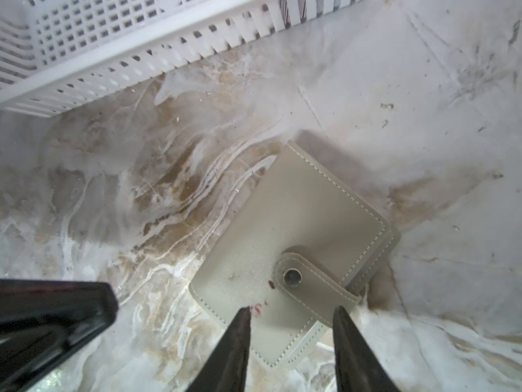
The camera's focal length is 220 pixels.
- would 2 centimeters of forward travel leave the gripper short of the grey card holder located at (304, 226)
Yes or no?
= Yes.
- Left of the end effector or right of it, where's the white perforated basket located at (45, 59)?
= left
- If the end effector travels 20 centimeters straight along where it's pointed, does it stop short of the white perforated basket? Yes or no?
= No.
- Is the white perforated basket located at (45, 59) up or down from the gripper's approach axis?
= Up.
